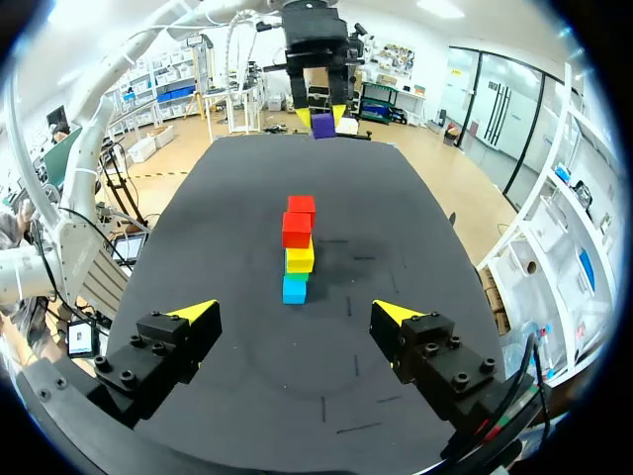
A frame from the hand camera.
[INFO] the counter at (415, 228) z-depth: 0.404 m
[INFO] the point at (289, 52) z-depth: 0.191 m
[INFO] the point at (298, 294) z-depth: 0.266 m
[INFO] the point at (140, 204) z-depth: 1.573 m
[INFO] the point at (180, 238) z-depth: 0.353 m
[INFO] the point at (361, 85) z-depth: 3.137 m
